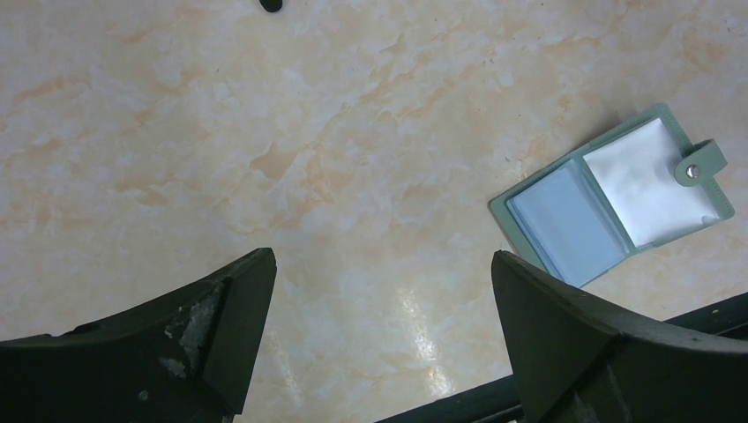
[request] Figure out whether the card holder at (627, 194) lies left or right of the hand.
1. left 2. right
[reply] 2. right
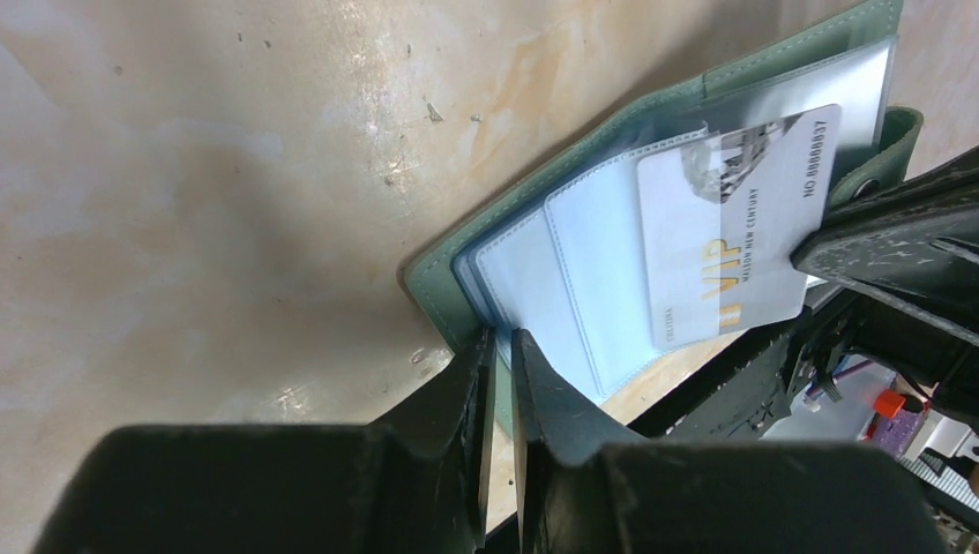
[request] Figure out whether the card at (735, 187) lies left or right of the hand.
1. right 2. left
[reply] 1. right
